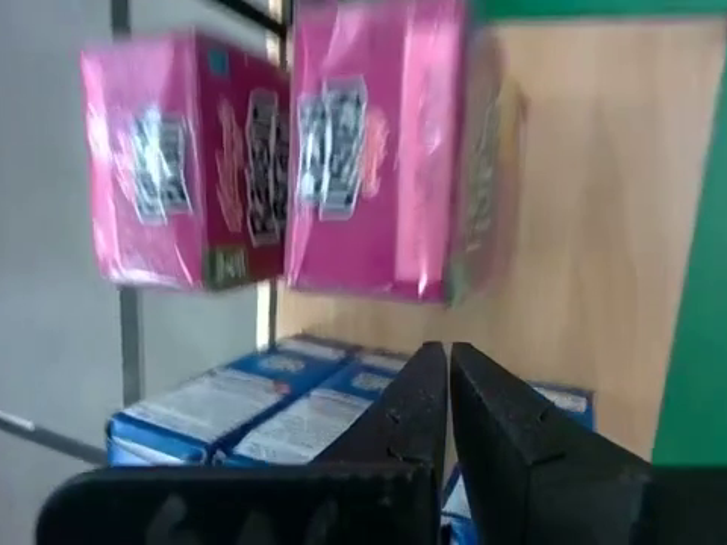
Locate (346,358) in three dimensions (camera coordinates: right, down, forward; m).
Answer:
(-0.008, 0.041, 0.235)

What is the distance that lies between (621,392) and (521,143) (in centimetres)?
11.9

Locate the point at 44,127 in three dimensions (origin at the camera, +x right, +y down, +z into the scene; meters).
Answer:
(-0.982, -0.447, 1.590)

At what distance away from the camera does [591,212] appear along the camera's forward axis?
20.2 cm

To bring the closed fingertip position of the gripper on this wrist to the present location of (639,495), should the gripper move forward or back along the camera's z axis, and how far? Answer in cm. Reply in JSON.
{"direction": "back", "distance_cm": 7.4}

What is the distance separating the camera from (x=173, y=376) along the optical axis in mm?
1525

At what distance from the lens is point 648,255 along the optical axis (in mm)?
195

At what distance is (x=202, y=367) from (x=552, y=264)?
1.405 metres

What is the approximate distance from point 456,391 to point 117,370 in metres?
1.761

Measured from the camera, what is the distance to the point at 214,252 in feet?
0.463

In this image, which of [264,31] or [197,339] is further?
[197,339]

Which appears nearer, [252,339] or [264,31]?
[264,31]

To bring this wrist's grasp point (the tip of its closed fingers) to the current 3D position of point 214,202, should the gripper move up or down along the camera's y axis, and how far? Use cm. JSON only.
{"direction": "up", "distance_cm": 4.0}

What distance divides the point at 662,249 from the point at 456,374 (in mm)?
153

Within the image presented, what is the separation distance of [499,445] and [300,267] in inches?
3.25

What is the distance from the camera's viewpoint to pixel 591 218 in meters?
0.203

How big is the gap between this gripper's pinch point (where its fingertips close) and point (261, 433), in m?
0.078

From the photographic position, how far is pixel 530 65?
0.673ft

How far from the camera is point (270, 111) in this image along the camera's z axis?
16.1 centimetres

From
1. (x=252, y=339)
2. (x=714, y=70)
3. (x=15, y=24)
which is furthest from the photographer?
(x=15, y=24)

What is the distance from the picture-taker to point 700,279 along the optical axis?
0.224 m

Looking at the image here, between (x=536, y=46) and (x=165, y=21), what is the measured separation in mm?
1402

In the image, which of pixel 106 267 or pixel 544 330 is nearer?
pixel 106 267

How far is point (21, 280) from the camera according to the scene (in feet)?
5.758

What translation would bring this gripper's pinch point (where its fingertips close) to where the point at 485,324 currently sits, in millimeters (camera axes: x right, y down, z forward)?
(39, 5, 120)

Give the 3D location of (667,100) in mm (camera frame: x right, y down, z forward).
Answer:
(121, -69, 185)

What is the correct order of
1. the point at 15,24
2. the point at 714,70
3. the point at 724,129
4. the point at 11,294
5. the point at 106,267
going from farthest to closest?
the point at 11,294
the point at 15,24
the point at 724,129
the point at 714,70
the point at 106,267
